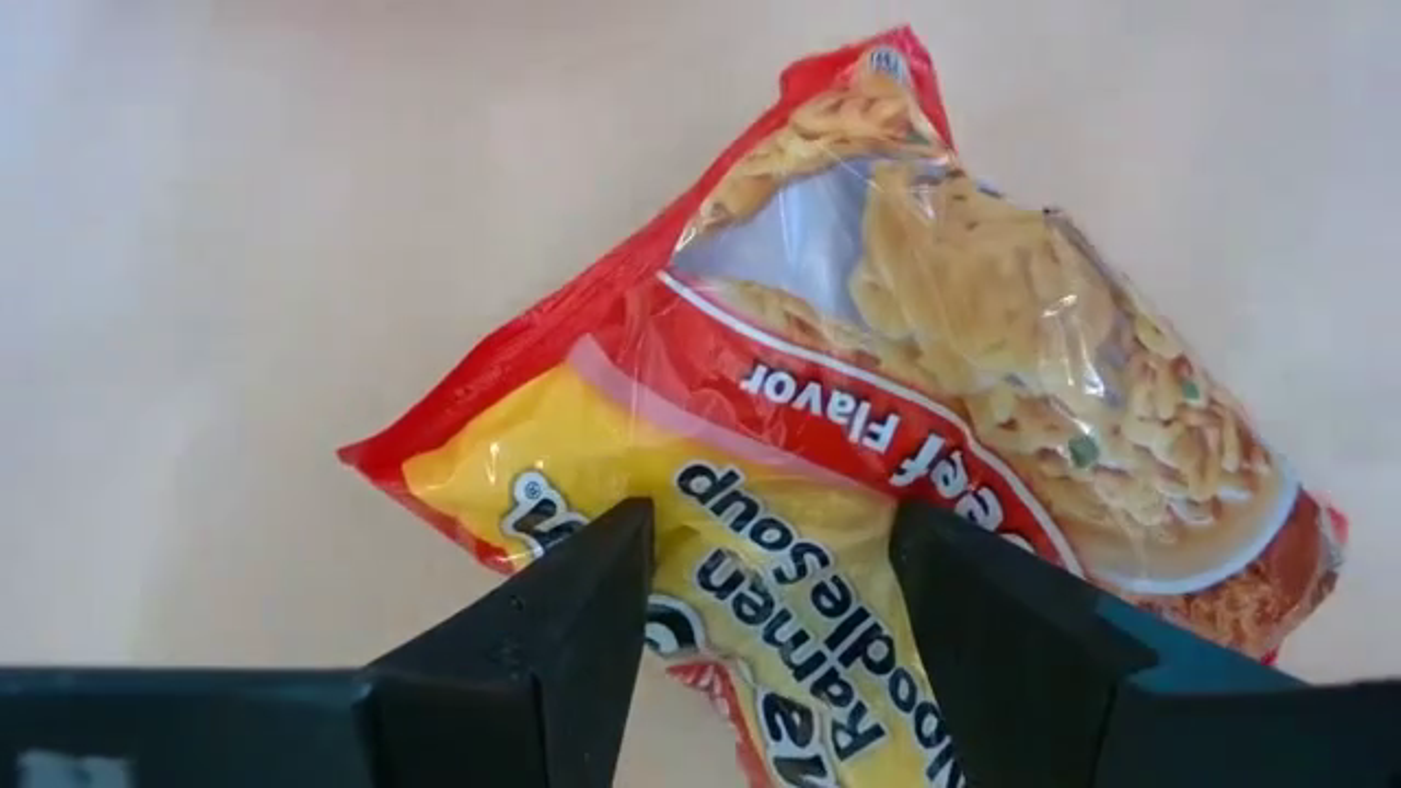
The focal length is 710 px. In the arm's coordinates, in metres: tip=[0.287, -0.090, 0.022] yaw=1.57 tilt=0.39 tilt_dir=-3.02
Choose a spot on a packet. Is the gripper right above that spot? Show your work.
Packet: at (920, 375)
Spot straight below the gripper: (772, 525)
Gap right in the picture ≈ 0.021 m
Gap up in the picture ≈ 0.022 m
Picture right, in the arm's axes = (cos(yaw), sin(yaw)) = (cos(1.57), sin(1.57)) = (0.001, 1.000)
Picture up, in the arm's axes = (-sin(yaw), cos(yaw)) = (-1.000, 0.001)
Move = gap right × picture right + gap up × picture up = 0.021 × (0.001, 1.000) + 0.022 × (-1.000, 0.001) = (-0.022, 0.021) m
Target = tip + move = (0.287, -0.090) + (-0.022, 0.021) = (0.265, -0.069) m
Length of the move = √((-0.022)² + 0.021²) = 0.030 m
Lined up (within 0.02 m)? 0.030 ≥ 0.02, so no
